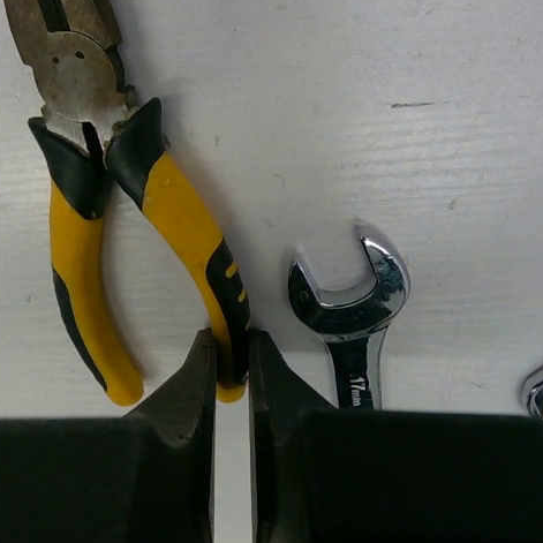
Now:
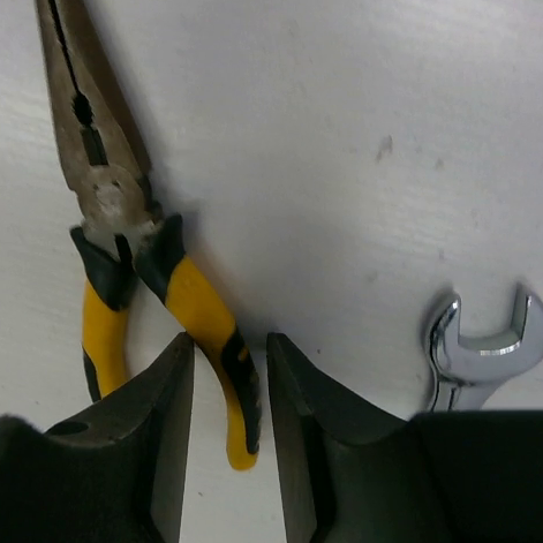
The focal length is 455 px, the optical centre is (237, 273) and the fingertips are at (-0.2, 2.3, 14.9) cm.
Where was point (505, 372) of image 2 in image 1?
[386, 316]
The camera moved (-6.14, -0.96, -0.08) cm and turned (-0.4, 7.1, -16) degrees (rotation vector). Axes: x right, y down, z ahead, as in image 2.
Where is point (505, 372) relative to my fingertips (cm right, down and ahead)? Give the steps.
Same point in image 1: (386, 316)
Lens distortion: small
Corrected for the turn = (386, 316) rotated by (0.4, -7.1, 16) degrees = (310, 342)
Disparity in x = 310 − 505 = -195 px
Pixels from centre = 310 − 237 = 73 px
Depth = (focal length × move right − pixels from centre × move ahead) ÷ disparity = (455 × (-6.14) − 73 × (-0.08)) ÷ (-195) = (-2793.7 − (-5.84)) ÷ (-195) = -2787.86 ÷ (-195) = 14.3 cm
Right of the camera = (x − centre x) × depth ÷ focal length = (505 − 237) × 14.3 ÷ 455 = 8.4 cm
Down from the camera = (y − centre y) × depth ÷ focal length = (372 − 273) × 14.3 ÷ 455 = 3.1 cm
Offset = (right, down, depth) − fingertips = (8.4, 3.1, 14.3) − (-0.2, 2.3, 14.9) = (8.6, 0.8, -0.6) cm
Would the fingertips close on that exact spot? no
